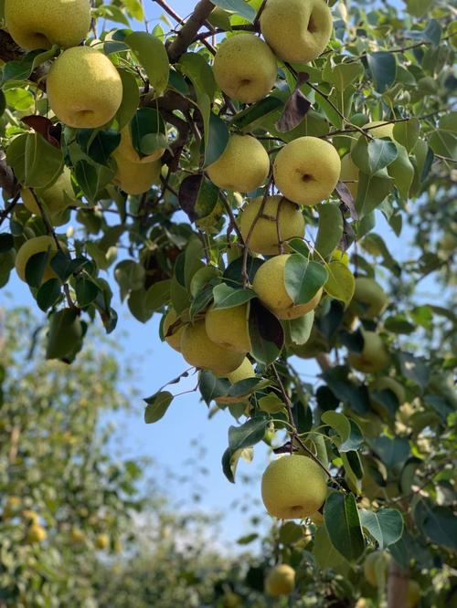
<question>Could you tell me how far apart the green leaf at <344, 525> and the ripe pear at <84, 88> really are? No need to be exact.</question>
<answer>53 centimetres</answer>
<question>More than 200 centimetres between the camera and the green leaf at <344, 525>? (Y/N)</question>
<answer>N</answer>
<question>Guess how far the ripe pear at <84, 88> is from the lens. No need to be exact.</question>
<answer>123 centimetres</answer>
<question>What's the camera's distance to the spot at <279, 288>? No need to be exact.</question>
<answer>126 centimetres</answer>
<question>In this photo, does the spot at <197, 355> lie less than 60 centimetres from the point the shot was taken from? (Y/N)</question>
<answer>N</answer>
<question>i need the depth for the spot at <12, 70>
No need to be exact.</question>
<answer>127 centimetres</answer>
